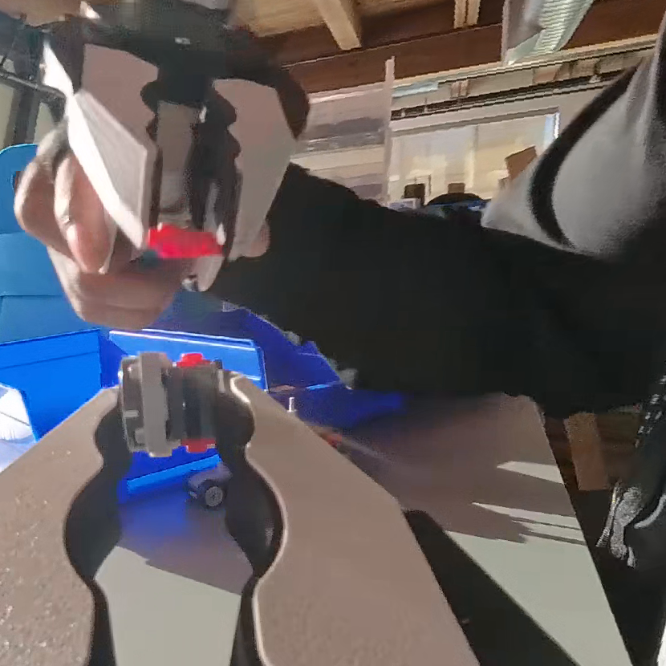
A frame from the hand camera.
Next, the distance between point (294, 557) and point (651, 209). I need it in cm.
32.1 centimeters
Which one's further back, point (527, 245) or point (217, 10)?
point (527, 245)
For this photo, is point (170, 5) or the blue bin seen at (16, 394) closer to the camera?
point (170, 5)
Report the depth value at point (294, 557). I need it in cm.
8.4 centimeters
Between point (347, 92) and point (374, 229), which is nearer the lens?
point (374, 229)
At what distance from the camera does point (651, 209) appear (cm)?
36.1 centimeters
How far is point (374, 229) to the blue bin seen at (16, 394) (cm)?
24.5 centimeters
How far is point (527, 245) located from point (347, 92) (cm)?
174.7 centimeters
